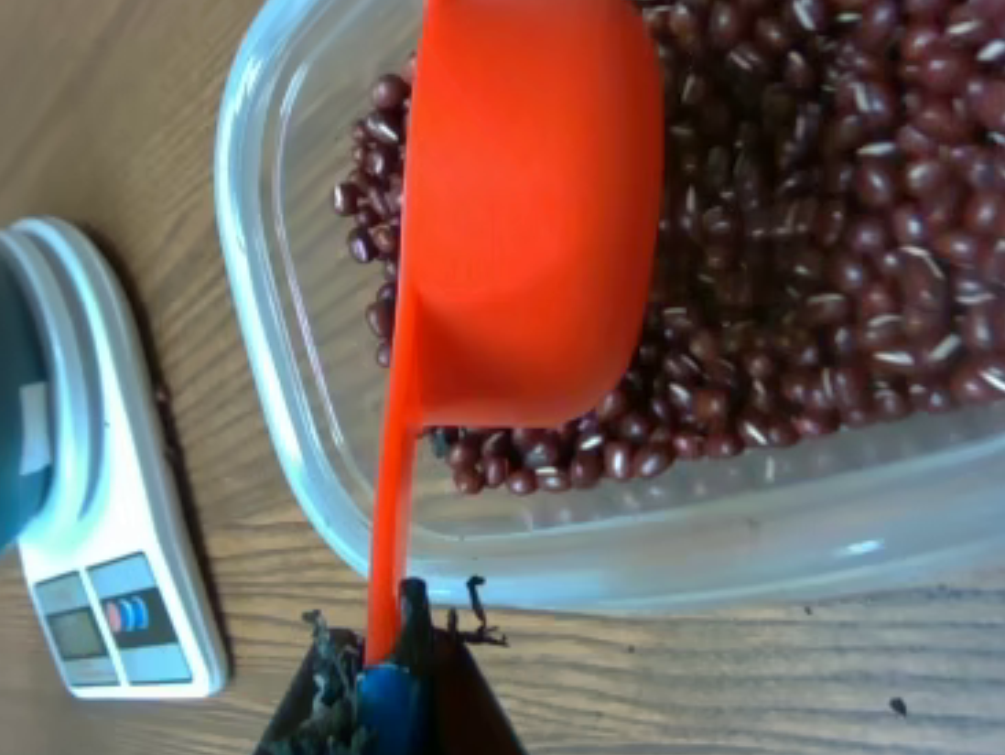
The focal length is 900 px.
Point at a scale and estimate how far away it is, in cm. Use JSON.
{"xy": [113, 580], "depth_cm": 37.6}
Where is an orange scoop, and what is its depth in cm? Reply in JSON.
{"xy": [536, 91], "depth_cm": 10.3}
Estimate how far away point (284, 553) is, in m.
0.318
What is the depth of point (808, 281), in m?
0.140
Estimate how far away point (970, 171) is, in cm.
11.6
